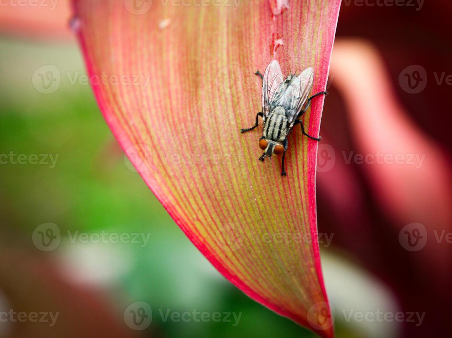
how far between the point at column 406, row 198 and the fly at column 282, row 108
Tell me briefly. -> Around 0.025 m.
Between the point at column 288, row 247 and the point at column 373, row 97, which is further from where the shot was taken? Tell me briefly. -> I'd go with the point at column 373, row 97.
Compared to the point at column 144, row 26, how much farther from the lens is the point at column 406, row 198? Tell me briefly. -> Roughly 0.021 m farther from the camera.
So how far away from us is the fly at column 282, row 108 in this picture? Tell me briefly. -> It's about 0.056 m away.
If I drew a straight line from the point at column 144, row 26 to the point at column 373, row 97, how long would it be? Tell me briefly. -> The distance is about 0.036 m.
